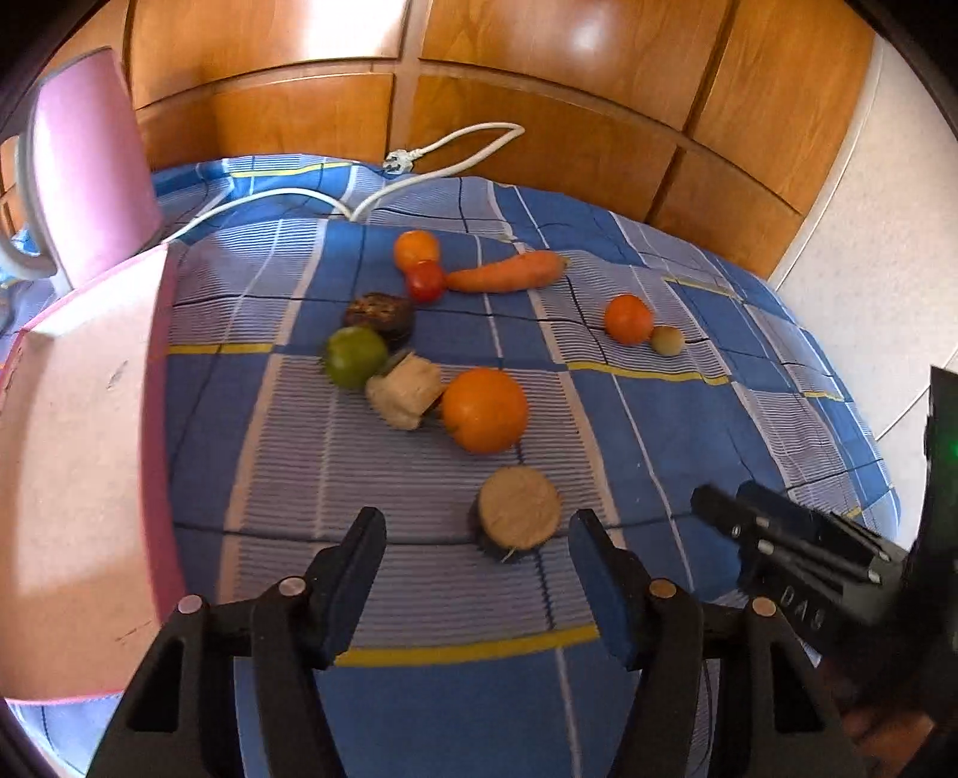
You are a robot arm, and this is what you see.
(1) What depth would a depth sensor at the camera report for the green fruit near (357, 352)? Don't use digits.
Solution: seven inches
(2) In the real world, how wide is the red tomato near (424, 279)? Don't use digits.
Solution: one inch
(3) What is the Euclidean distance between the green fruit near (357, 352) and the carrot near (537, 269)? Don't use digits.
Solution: six inches
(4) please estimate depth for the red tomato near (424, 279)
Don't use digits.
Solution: nine inches
